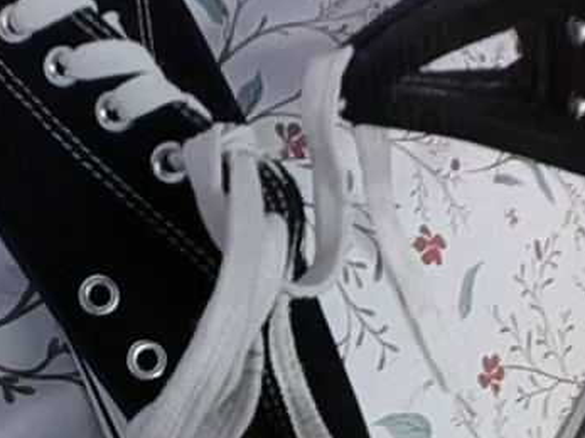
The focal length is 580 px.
**How far does the camera sit from the spot at (x=346, y=14) in inches? Number only.**
9.7

**Give the depth of the spot at (x=145, y=386) relative to the camera. Report lengths in inches. Number only.**
4.6

**Give the depth of the spot at (x=252, y=391) relative to the camera. Report lengths in inches. Number only.**
4.6

**Could you check if the spot at (x=543, y=278) is closer to the camera than 20 inches? (yes/no)**
yes

